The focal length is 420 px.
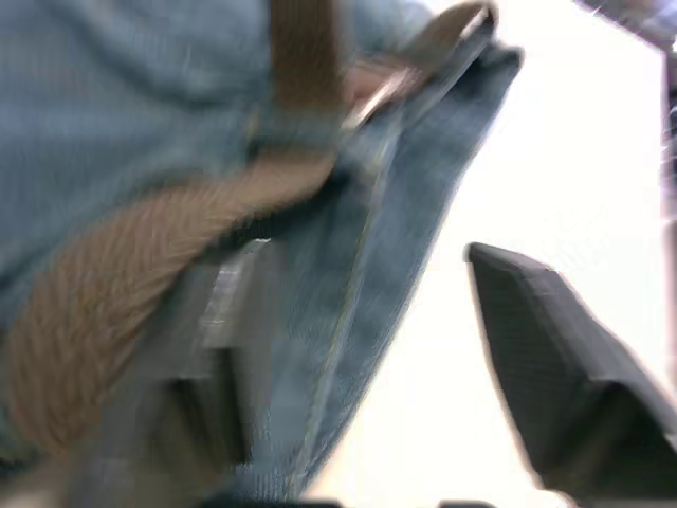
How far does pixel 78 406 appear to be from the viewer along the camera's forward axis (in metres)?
0.062

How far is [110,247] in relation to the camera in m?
0.071

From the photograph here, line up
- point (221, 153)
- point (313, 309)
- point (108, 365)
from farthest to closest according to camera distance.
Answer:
1. point (221, 153)
2. point (313, 309)
3. point (108, 365)

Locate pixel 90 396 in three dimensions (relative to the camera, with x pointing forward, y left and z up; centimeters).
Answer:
(6.3, 3.7, -2.2)

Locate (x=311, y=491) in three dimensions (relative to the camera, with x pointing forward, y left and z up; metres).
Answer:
(0.120, 0.006, -0.071)

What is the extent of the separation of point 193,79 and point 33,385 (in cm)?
16.1

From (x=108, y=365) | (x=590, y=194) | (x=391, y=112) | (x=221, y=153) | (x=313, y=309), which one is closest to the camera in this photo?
(x=108, y=365)

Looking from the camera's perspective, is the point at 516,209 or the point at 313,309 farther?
the point at 516,209

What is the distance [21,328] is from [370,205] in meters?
0.122

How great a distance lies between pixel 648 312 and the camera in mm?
231

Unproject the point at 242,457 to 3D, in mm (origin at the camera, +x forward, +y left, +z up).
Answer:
(65, 14, -33)

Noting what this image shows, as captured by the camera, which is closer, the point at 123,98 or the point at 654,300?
the point at 123,98

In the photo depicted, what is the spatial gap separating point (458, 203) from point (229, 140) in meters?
0.125

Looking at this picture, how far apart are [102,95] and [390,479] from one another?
7.22 inches

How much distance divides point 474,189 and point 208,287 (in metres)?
0.206

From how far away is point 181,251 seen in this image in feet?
0.232

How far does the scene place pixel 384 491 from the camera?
12.7 cm

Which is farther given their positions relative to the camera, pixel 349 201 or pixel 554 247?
pixel 554 247

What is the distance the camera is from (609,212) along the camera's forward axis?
0.923 ft

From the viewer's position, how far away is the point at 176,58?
0.192 m

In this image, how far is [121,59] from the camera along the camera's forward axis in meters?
0.182

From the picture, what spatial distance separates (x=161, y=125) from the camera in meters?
0.172
